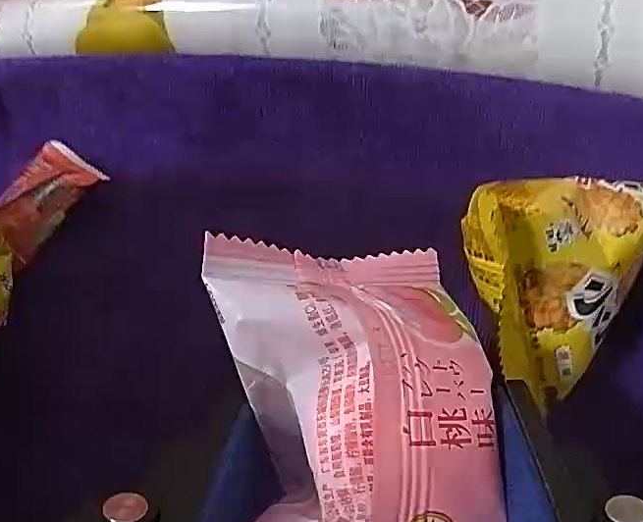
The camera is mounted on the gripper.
Of the two, the pale pink peach snack packet seen at [365, 415] and the yellow snack packet seen at [572, 280], the one nearest the camera is the pale pink peach snack packet.
The spot at pixel [213, 89] sits 22.7 cm from the camera.
Measured from the camera, the spot at pixel [213, 422] is 10.0 cm away.
From the lens, the spot at pixel [68, 492] is about 15.7 cm away.
